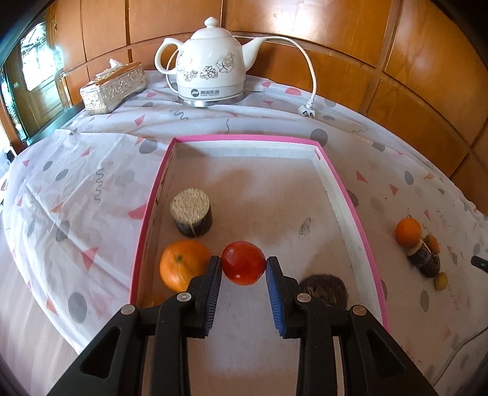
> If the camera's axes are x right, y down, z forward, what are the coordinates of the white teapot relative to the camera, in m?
[-0.054, -0.270, 0.255]
